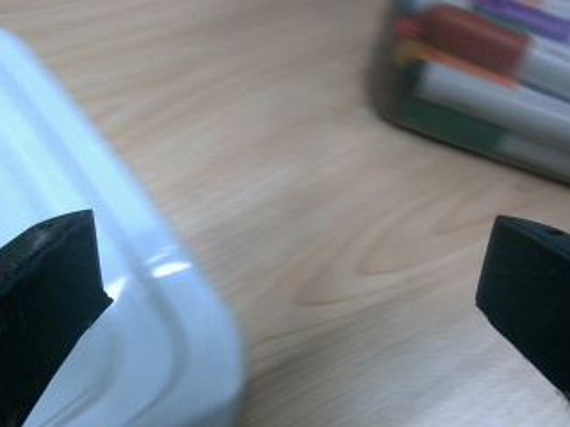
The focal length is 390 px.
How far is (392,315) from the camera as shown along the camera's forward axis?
15.6 centimetres

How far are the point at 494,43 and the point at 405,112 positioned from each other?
0.143ft

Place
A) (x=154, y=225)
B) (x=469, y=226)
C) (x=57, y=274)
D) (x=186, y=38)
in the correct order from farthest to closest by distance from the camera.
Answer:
1. (x=186, y=38)
2. (x=469, y=226)
3. (x=154, y=225)
4. (x=57, y=274)

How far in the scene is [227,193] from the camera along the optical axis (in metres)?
0.172

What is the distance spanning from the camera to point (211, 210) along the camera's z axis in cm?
16.7

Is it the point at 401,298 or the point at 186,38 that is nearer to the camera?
the point at 401,298

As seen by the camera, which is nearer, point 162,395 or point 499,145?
point 162,395

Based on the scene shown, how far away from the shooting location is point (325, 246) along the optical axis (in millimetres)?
166

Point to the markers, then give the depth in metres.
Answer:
(519, 98), 0.166 metres

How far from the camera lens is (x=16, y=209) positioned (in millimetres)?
149

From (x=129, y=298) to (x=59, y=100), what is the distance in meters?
0.101

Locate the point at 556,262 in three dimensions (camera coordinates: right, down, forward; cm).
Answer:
(4.8, 0.9, 7.2)

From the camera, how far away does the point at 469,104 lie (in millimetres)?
171

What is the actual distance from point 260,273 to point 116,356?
62 mm

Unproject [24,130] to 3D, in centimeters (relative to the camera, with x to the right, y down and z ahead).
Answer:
(-11.9, -3.8, 16.7)

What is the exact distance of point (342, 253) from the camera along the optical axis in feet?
0.542

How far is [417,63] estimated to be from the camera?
17.0 cm

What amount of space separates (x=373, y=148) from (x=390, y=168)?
13 mm
